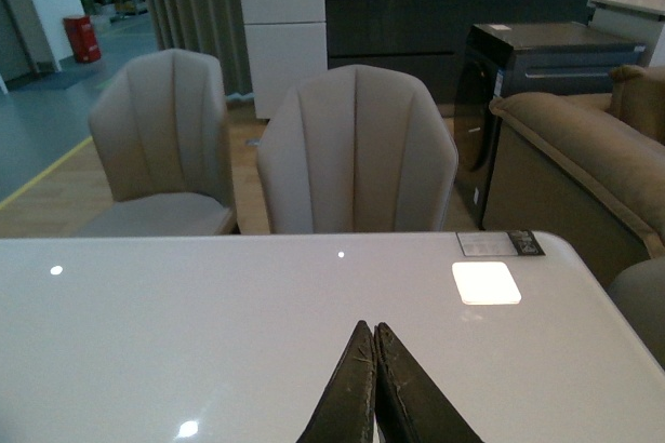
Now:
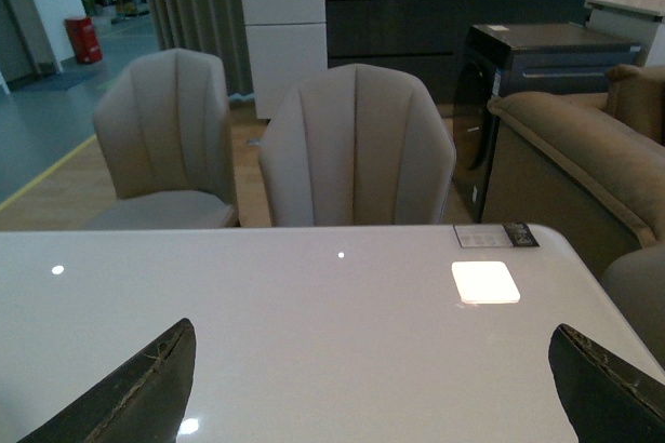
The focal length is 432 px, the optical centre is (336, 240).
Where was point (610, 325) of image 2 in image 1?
[619, 338]
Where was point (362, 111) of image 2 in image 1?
[363, 114]
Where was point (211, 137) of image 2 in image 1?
[209, 139]
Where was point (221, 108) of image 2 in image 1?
[218, 109]
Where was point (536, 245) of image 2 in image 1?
[542, 254]
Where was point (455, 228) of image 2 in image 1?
[458, 235]
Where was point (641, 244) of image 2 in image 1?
[648, 250]
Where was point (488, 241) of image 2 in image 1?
[492, 249]
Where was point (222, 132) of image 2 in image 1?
[220, 134]
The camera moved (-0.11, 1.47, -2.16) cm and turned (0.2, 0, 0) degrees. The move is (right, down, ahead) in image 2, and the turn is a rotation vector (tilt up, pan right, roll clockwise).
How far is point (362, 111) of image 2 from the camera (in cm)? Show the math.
Match in image 1: (363, 114)
Lens distortion: small
Corrected for the turn = (363, 114) rotated by (-0.2, 0, 0) degrees = (363, 116)
Parallax in y = 116 − 111 = 5 px, too small to triangulate
Depth ≈ 101.6 cm
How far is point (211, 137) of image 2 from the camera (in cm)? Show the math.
Match in image 1: (209, 139)
Lens distortion: small
Corrected for the turn = (209, 139) rotated by (-0.2, 0, 0) degrees = (209, 141)
Parallax in y = 141 − 137 = 4 px, too small to triangulate
Depth ≈ 136.8 cm
